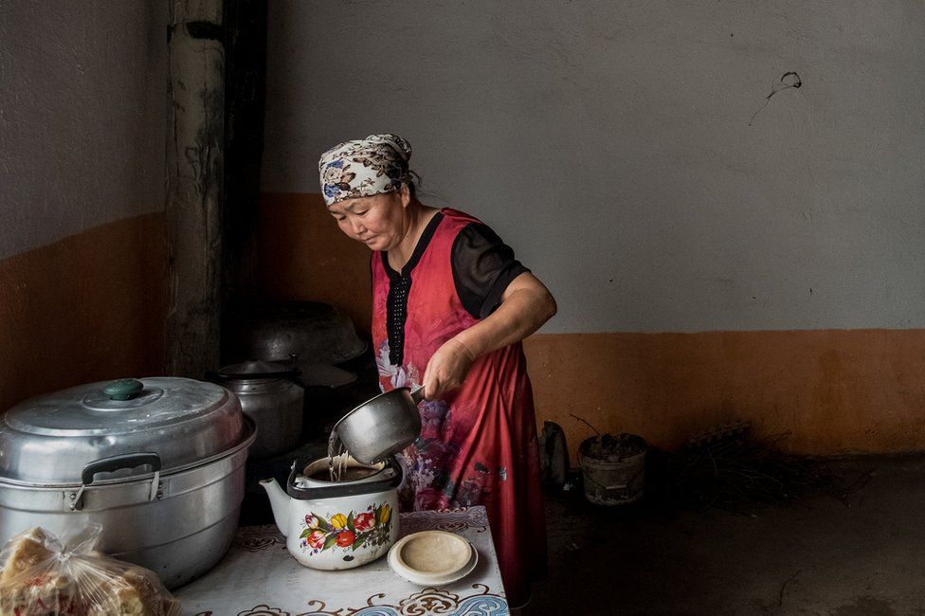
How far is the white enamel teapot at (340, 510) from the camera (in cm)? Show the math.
Edges: (259, 482), (402, 482)
True size ≈ 23.6 cm
Size in pixels = 402 − 259 = 143 px
Focal length ≈ 710 px
Depth = focal length × true size ÷ size in pixels = 710 × 23.6 ÷ 143 = 117.2 cm
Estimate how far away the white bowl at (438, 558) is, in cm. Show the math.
Edges: (387, 558), (478, 558)
True size ≈ 15.0 cm
Size in pixels = 478 − 387 = 91 px
Depth = focal length × true size ÷ size in pixels = 710 × 15.0 ÷ 91 = 117.0 cm
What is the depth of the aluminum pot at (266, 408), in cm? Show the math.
Edges: (206, 377), (298, 377)
True size ≈ 24.1 cm
Size in pixels = 298 − 206 = 92 px
Depth = focal length × true size ÷ size in pixels = 710 × 24.1 ÷ 92 = 186.0 cm
